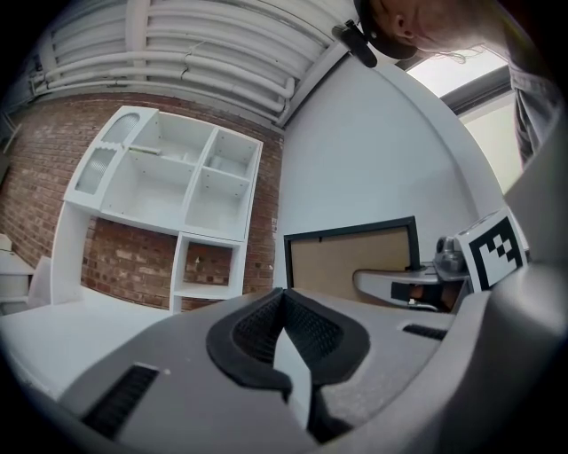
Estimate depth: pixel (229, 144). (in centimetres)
I'd say 75.1 cm.
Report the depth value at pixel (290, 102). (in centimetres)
109.1 cm or so.
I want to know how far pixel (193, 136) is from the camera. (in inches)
That's 26.3 in.
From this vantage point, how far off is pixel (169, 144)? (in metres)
I'd say 0.661 m.
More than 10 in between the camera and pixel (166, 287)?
Yes.
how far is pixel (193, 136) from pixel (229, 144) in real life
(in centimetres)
Approximately 25.1 cm.
